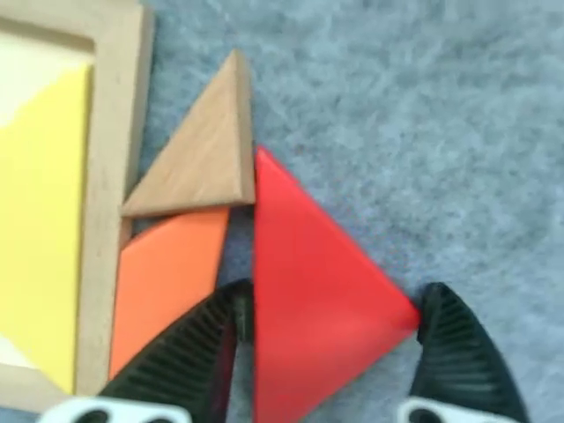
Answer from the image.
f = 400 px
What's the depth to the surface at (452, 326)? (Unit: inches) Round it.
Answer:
It's 4 in away.
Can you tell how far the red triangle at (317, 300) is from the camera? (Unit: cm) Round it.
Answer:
Around 10 cm.
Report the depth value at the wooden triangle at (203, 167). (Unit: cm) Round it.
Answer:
Roughly 9 cm from the viewpoint.
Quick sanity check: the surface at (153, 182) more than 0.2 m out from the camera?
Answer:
nope
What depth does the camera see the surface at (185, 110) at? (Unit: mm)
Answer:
96 mm.
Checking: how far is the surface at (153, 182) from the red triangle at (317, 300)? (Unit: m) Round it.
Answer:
About 0.05 m.
